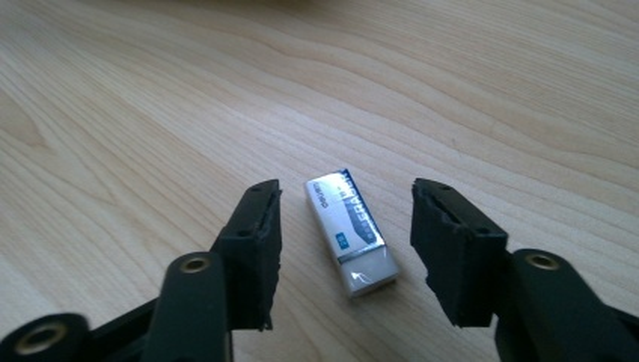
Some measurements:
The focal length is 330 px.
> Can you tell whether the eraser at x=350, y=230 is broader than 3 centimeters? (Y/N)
N.
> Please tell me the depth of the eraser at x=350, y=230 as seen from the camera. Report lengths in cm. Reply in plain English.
The distance from the camera to the eraser at x=350, y=230 is 11.2 centimeters.
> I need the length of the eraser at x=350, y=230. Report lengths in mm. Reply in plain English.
The span of the eraser at x=350, y=230 along its longest direction is 43 millimeters.
